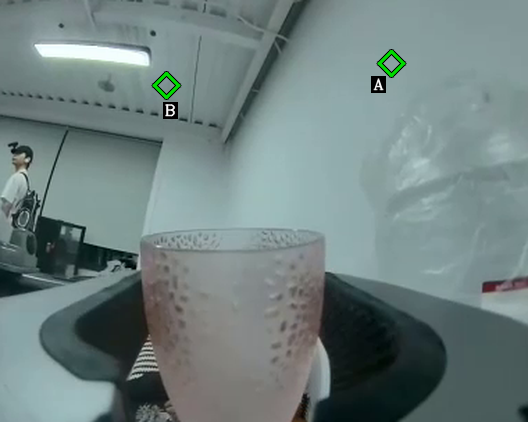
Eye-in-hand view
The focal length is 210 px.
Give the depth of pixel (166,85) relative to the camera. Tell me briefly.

Close to 2046 millimetres.

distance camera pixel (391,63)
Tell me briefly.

503 millimetres from the camera.

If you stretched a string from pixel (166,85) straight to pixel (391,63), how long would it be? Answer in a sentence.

It comes to 2446 millimetres.

